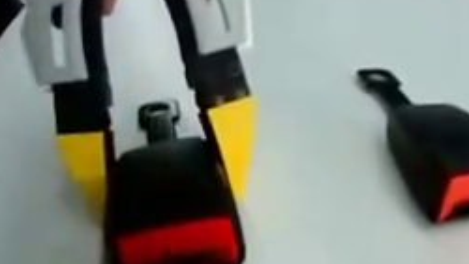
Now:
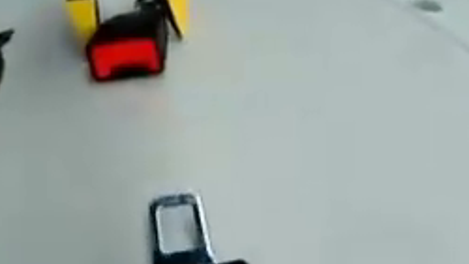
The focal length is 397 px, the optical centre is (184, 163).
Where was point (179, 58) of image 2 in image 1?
out of view
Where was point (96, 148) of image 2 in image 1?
out of view
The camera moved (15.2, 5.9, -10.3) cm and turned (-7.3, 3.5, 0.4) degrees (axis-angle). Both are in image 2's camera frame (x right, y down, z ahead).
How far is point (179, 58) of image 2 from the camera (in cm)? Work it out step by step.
Match in image 1: out of view, so can't triangulate
Depth: about 27.5 cm
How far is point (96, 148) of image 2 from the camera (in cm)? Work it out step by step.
Match in image 1: out of view, so can't triangulate
Depth: about 21.4 cm
